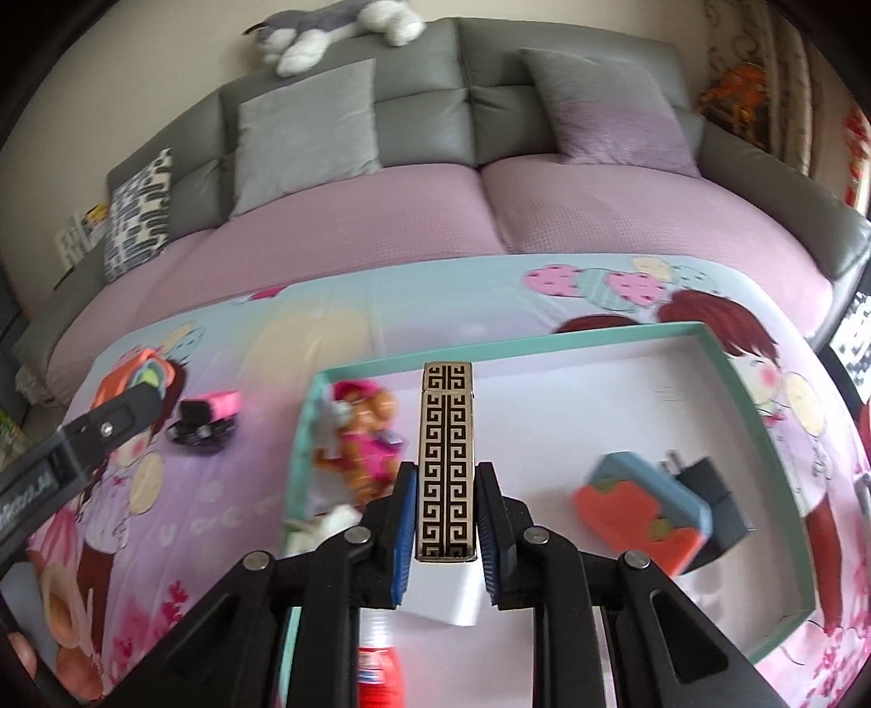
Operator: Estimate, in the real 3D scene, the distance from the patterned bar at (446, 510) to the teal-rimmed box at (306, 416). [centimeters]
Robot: Approximately 12.7cm
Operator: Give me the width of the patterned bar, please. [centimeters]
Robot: Approximately 1.9cm
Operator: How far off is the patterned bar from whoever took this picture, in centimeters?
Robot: Approximately 10.5cm
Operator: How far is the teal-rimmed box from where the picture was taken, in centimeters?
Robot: Approximately 19.6cm
